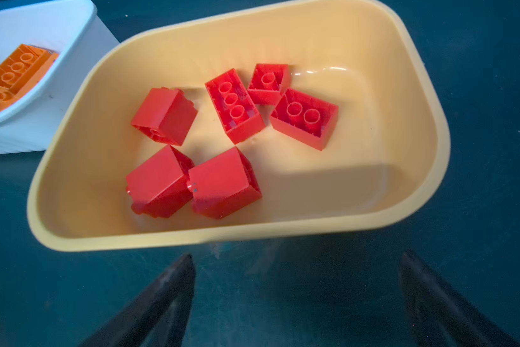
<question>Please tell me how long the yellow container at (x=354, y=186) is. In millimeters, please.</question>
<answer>251 millimeters</answer>
